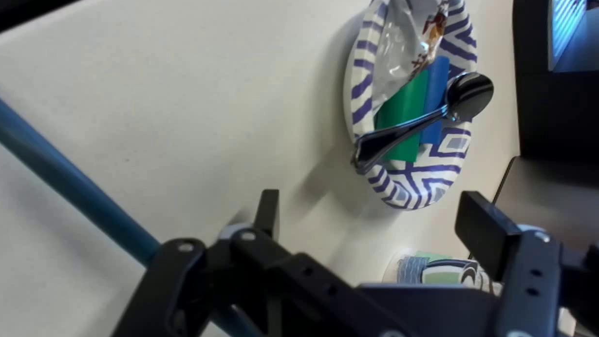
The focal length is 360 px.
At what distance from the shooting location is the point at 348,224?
23.9 centimetres

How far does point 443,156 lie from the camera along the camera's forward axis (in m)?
0.267

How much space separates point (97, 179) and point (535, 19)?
47.7 centimetres

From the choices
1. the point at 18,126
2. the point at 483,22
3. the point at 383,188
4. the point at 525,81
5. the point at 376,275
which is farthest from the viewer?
the point at 525,81

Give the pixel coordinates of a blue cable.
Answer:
[75,173]

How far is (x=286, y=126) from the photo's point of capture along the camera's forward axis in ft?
0.616

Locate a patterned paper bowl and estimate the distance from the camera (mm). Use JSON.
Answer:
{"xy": [411, 185], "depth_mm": 238}

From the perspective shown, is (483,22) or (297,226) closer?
(297,226)

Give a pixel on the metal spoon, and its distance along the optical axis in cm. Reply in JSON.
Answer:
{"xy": [423, 121], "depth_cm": 21.1}

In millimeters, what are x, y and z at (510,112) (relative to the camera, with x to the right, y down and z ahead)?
(274, -73, 464)

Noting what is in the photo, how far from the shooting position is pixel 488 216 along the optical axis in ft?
0.444

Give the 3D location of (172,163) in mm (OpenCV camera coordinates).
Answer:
(-52, -2, 146)

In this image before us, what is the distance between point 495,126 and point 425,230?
0.630 feet

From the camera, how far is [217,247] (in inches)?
4.69

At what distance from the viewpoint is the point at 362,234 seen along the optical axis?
0.831ft

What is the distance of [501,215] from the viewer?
0.133 metres

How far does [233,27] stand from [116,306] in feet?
0.406

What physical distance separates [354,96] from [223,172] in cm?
7.3

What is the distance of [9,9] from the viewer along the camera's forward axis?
104mm

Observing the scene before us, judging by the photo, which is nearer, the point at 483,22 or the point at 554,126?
the point at 483,22
